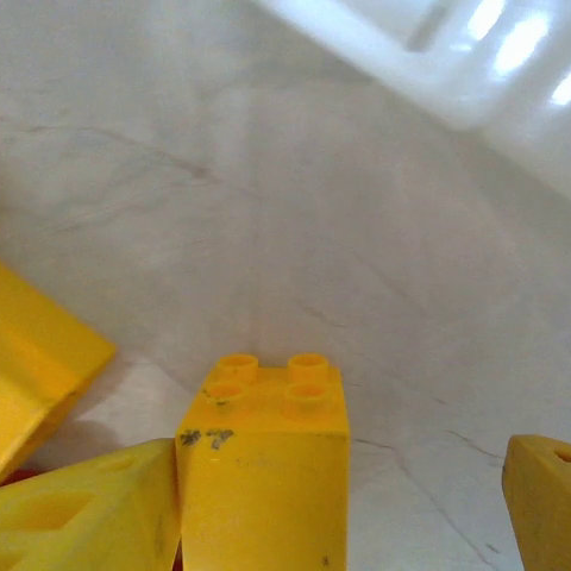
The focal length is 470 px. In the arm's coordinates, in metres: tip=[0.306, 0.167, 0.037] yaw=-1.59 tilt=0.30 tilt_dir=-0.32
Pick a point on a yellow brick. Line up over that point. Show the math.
Yellow brick: pixel (267, 465)
Going straight down, the gripper lands at: (345, 463)
Gap right in the image: about -0.015 m
Gap up in the image: about 0.006 m
Image right, in the arm's axes = (cos(yaw), sin(yaw)) = (cos(-1.59), sin(-1.59)) = (-0.019, -1.000)
Image up, in the arm's axes = (-sin(yaw), cos(yaw)) = (1.000, -0.019)
Move = gap right * image right + gap up * image up = -0.015 * (-0.019, -1.000) + 0.006 * (1.000, -0.019) = (0.006, 0.015) m
New position = tip + move = (0.306, 0.167) + (0.006, 0.015) = (0.312, 0.182) m
Length of the move = sqrt(0.006^2 + 0.015^2) = 0.016 m
Lined up already (within 0.02 m)? 0.016 < 0.02, so yes
